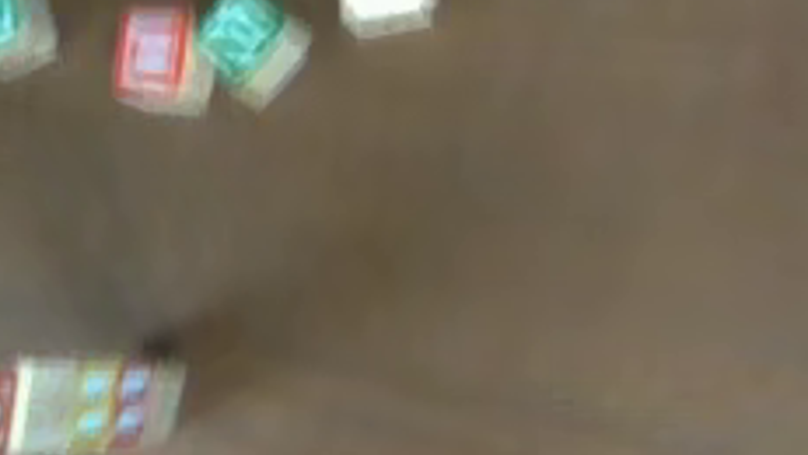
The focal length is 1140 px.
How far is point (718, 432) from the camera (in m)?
0.405
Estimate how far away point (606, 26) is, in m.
0.423
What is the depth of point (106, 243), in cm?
49.1
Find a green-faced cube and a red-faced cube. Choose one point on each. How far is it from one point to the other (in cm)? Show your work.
Green-faced cube: pixel (250, 33), depth ≈ 43.8 cm
Red-faced cube: pixel (166, 75), depth ≈ 44.9 cm
Gap across the image ≈ 3.6 cm
Depth gap = 44.9 − 43.8 = 1.1 cm
Total distance = √(gap across the image² + depth gap²) = √(3.6² + 1.1²) = 3.8 cm
